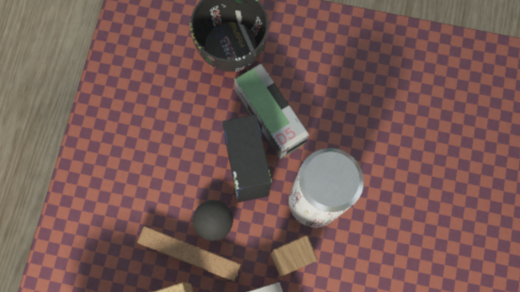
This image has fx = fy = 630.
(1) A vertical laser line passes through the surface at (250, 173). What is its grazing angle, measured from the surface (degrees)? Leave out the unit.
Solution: 90
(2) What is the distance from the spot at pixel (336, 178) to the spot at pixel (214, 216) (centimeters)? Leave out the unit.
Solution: 14.1
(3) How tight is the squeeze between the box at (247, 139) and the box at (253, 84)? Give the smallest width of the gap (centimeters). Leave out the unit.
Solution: 0.8
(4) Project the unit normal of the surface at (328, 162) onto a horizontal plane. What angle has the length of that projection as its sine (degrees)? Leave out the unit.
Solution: 0
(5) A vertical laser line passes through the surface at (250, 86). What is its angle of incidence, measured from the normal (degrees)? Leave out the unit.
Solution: 0
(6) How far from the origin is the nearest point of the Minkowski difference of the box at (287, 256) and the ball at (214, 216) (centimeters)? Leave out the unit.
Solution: 4.5
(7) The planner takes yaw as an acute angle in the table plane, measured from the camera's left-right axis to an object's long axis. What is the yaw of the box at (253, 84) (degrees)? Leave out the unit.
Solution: 58
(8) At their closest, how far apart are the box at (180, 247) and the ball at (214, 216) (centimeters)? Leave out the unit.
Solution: 1.0
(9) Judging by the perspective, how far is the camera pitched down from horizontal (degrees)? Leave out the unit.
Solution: 77
